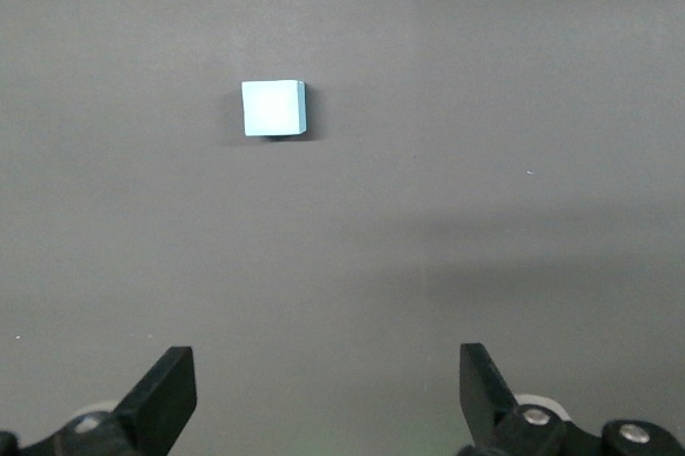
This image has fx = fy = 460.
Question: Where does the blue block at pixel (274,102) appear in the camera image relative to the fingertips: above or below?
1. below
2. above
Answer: 2. above

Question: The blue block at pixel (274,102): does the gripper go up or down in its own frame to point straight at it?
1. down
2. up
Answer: 2. up

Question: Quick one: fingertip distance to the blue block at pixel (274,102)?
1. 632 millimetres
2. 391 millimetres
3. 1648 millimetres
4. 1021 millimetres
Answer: 2. 391 millimetres

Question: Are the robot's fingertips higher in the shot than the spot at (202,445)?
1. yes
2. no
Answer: 1. yes

